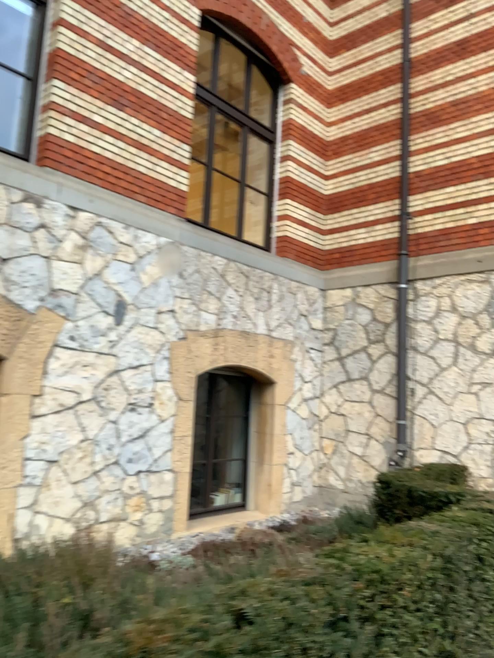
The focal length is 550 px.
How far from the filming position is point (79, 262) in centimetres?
466

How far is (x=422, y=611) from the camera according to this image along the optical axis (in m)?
2.16

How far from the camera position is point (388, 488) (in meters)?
4.01

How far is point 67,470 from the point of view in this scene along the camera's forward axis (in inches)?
175

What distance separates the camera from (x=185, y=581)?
3.11 meters

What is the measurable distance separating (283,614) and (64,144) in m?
4.27

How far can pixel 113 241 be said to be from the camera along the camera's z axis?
493 centimetres

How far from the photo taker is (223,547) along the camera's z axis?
3963mm

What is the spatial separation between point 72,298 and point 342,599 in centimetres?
348

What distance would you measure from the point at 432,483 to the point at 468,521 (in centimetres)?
131

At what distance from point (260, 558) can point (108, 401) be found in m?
2.07

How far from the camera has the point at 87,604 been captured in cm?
248

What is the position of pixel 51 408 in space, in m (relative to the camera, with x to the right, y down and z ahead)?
(-1.55, 0.69, 4.38)

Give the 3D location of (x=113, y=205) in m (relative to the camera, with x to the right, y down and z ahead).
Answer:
(-1.19, -1.05, 4.95)

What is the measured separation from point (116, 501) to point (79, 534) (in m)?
0.42

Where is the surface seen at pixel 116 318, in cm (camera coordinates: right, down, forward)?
(-115, -3, 488)

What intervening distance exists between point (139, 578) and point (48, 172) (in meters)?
3.24

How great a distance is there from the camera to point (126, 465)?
4.89m
